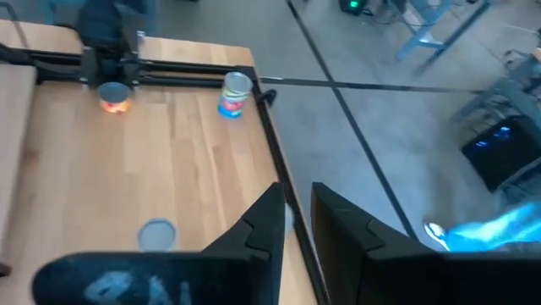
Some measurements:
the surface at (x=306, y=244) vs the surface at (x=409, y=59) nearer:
the surface at (x=306, y=244)
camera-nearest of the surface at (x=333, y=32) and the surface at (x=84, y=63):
the surface at (x=84, y=63)
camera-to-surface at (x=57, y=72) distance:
60.8cm
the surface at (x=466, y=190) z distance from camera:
225.9cm
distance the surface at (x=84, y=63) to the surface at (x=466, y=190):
267.5cm
